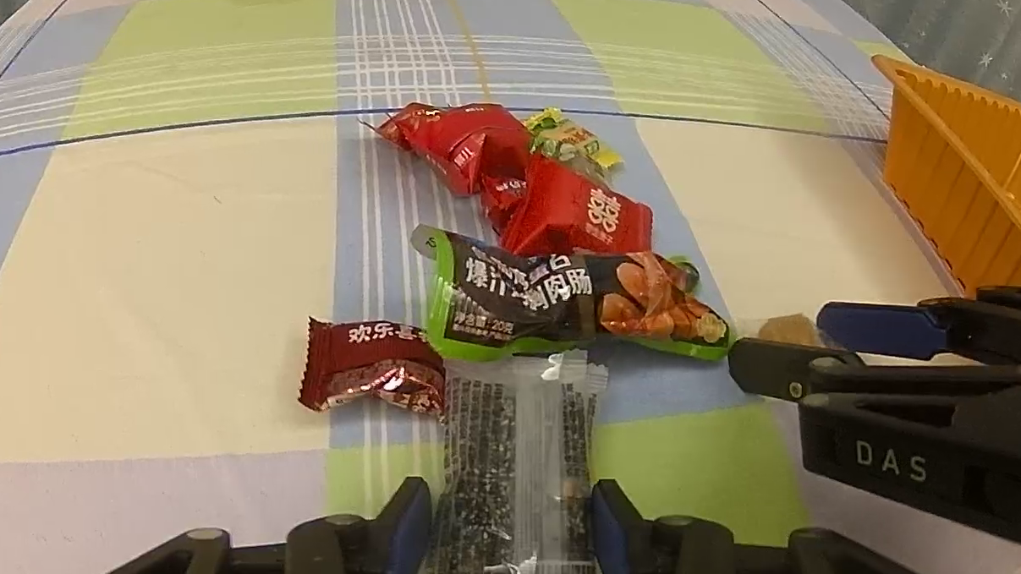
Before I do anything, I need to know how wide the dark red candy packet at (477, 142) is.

5.0 centimetres

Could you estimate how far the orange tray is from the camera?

21.7 centimetres

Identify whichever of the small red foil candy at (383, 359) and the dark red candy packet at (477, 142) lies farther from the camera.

the dark red candy packet

